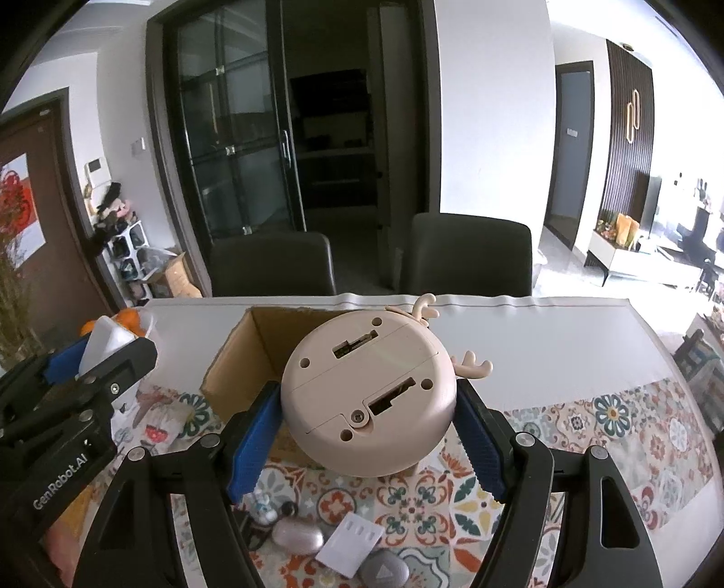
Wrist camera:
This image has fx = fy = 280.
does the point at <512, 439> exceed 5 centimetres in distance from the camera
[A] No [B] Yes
[B]
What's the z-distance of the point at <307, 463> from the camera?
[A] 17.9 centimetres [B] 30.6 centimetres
[B]
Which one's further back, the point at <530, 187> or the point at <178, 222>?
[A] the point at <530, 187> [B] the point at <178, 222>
[B]
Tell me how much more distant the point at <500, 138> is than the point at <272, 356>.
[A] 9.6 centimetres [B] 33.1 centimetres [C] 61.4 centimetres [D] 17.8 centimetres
[C]
